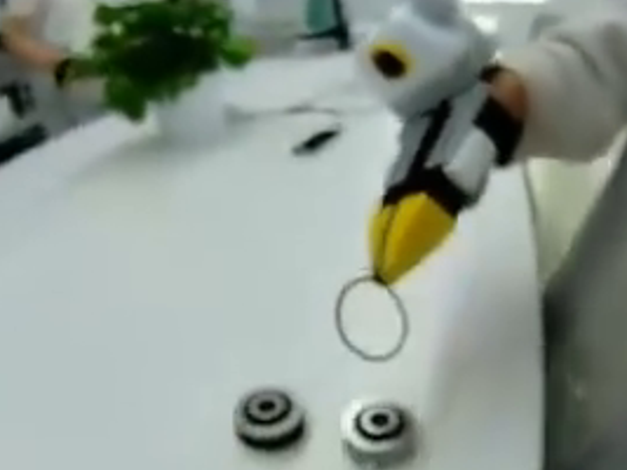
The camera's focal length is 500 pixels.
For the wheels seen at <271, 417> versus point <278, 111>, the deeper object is point <278, 111>.
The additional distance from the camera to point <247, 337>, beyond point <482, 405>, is 90 mm.
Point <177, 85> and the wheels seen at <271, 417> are 715 mm apart.
